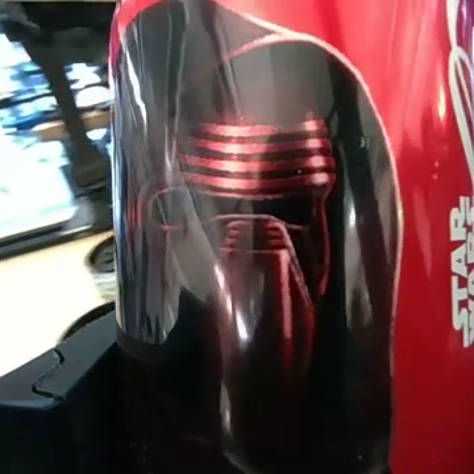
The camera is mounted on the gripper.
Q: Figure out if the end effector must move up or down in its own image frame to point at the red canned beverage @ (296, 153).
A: Up.
